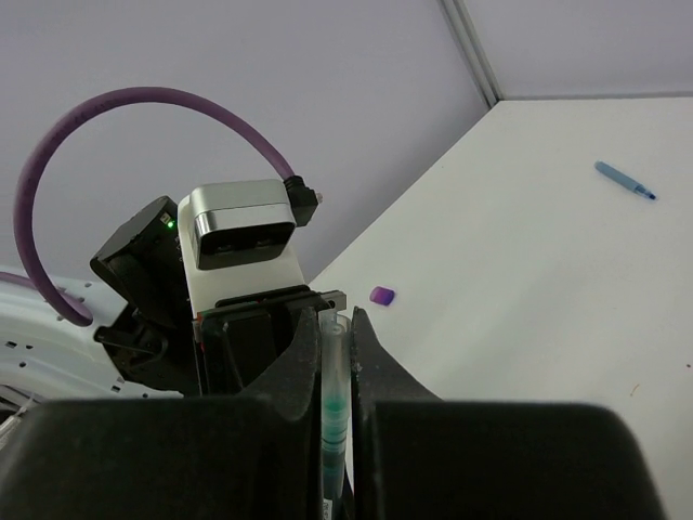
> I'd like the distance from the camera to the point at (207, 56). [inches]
26
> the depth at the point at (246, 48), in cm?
67
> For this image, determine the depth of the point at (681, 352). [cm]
36
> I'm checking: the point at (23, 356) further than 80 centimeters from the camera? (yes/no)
no
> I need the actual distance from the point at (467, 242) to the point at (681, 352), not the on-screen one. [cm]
30
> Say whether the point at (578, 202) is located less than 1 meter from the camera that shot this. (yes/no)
yes
